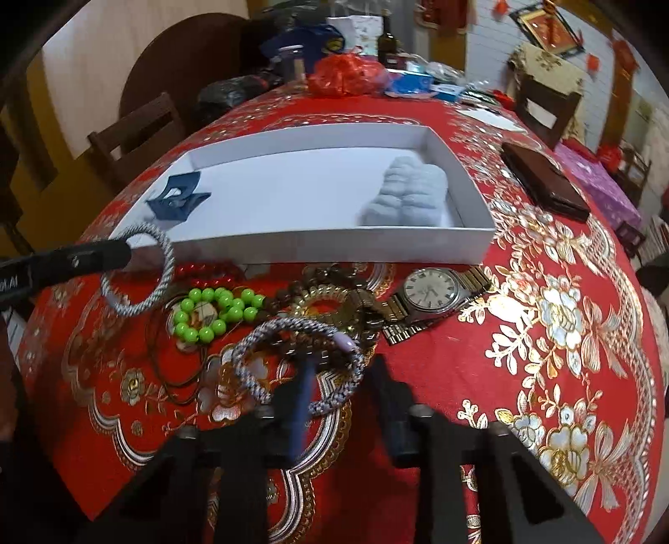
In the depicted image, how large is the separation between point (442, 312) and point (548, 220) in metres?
0.198

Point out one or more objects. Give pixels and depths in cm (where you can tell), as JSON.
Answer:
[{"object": "gold bracelet", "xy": [330, 301]}, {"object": "wristwatch", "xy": [430, 289], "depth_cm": 14.1}, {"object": "purple-grey braided hair tie", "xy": [254, 384]}, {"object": "brown wallet", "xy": [542, 180], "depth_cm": 20.7}]

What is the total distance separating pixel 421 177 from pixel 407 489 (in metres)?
0.186

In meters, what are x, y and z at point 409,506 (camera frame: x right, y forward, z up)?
(0.034, 0.086, -0.096)

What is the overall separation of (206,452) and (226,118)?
0.753m

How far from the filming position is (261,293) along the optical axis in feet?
0.539

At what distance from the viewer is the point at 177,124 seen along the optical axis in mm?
693

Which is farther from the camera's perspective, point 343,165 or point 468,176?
point 343,165

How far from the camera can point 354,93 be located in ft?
1.703

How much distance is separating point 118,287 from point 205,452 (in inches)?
8.70

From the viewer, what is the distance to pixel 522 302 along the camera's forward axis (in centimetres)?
14.3

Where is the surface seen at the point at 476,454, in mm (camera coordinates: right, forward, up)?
(44, 61, -49)

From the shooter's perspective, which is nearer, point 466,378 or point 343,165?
point 466,378

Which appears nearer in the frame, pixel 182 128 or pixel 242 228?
pixel 242 228

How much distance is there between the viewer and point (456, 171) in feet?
0.645

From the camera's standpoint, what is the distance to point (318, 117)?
400mm

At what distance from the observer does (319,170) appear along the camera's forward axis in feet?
0.828

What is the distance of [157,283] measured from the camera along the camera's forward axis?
0.181 metres
